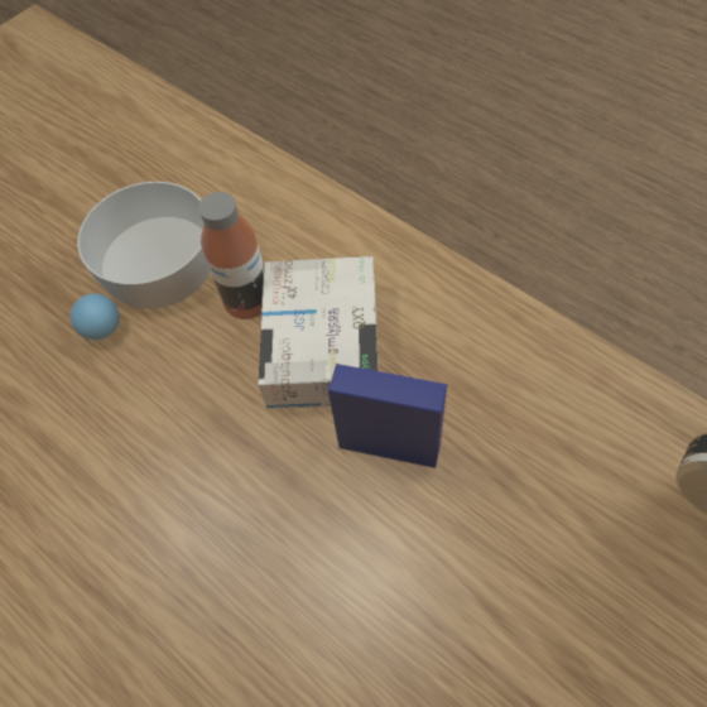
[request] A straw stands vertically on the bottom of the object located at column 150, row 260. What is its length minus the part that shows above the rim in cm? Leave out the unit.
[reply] 4.4
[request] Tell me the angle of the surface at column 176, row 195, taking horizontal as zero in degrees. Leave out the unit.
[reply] 86
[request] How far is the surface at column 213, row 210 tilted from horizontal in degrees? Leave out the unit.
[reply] 0
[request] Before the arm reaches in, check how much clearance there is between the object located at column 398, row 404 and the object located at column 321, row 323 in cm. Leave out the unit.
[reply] 1.7
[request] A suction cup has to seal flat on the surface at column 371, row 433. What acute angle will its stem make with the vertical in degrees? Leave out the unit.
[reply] 90
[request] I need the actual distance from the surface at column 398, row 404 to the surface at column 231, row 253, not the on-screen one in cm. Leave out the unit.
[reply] 20.0
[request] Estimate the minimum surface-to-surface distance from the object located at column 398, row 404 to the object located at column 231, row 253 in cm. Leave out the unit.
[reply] 14.1
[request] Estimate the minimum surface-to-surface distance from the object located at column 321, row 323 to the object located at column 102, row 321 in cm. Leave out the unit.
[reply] 13.8
